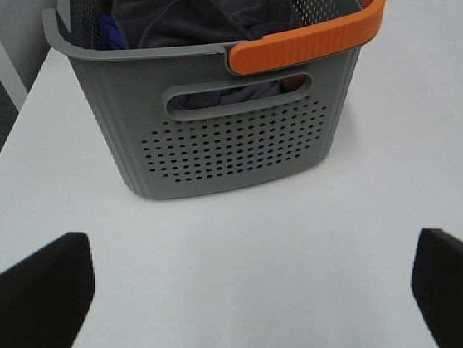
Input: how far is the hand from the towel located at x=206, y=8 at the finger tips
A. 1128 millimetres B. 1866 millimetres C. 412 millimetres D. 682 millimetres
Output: C
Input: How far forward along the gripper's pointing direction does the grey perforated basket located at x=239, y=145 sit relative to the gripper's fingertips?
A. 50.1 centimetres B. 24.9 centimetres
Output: B
